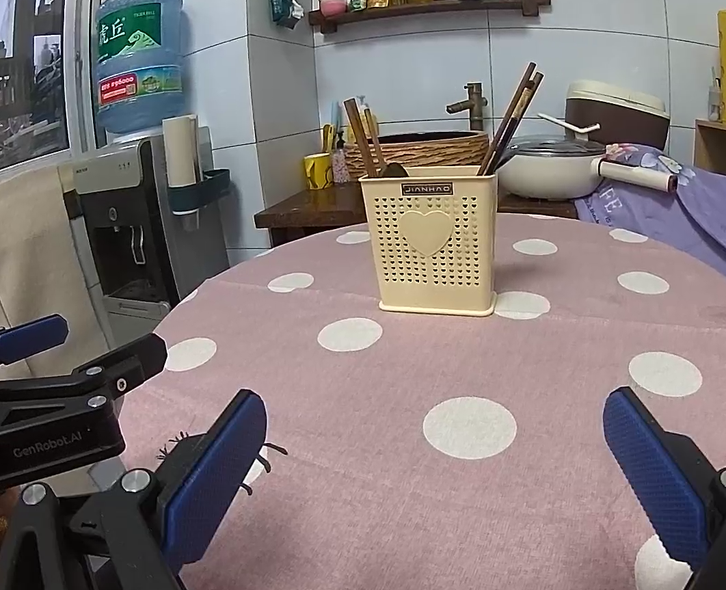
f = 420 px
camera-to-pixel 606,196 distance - 788 millimeters
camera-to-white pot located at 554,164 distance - 796 millimeters
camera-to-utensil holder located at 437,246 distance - 434 millimeters
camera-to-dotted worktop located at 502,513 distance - 223 millimeters
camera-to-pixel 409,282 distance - 470 millimeters
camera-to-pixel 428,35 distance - 1146 millimeters
